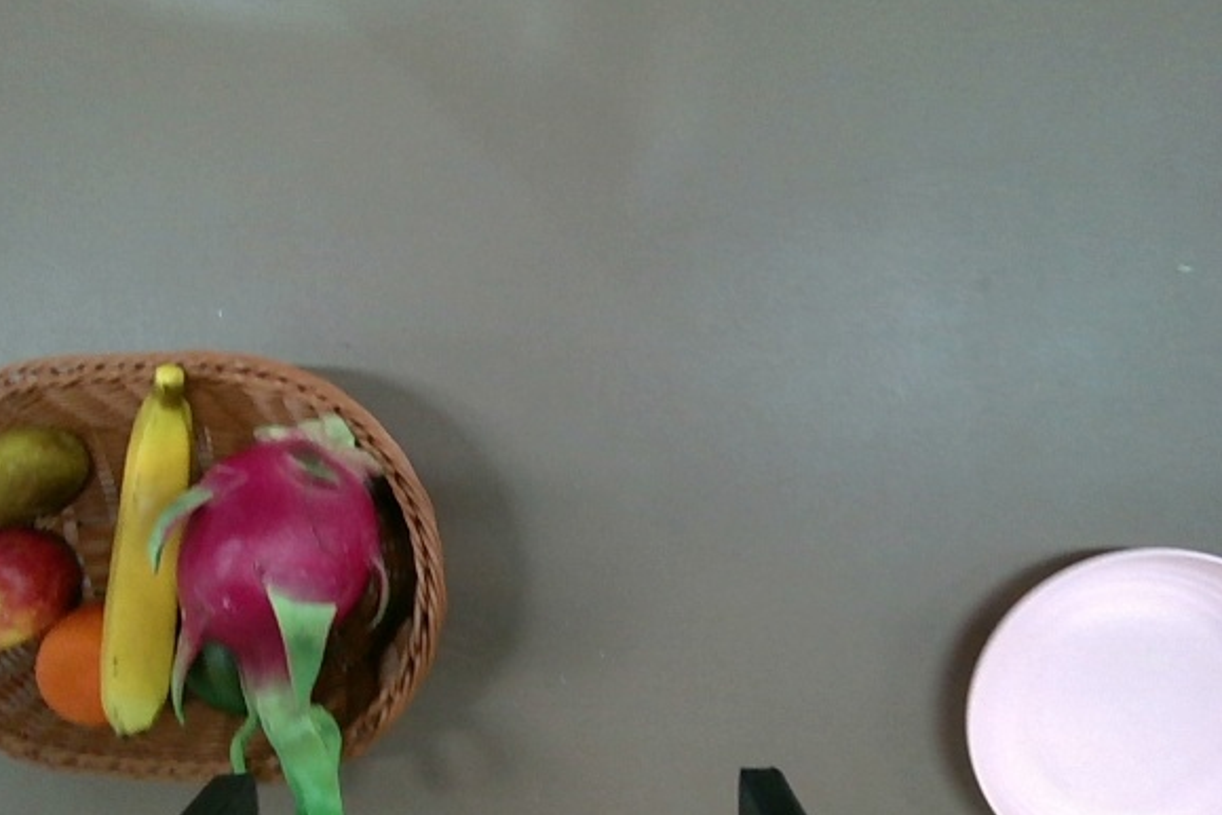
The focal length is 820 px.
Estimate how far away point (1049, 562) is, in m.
0.469
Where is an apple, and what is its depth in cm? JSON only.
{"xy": [7, 581], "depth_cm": 46.6}
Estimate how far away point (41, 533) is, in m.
0.500
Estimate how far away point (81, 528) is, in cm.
52.2
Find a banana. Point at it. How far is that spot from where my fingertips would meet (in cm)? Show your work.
Where the fingertips would meet: pixel (500, 786), depth ≈ 16.4 cm
Banana: pixel (157, 474), depth ≈ 45.3 cm
Ahead = object depth - fingertip depth = 45.3 - 16.4 = 28.9 cm
Right of the fingertips ≈ -21.0 cm
Down from the fingertips ≈ -6.8 cm
Total distance = sqrt(ahead^2 + right^2 + down^2) = sqrt(28.9^2 + (-21.0)^2 + (-6.8)^2) = 36.4 cm
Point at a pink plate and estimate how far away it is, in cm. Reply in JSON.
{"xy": [1094, 706], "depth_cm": 46.6}
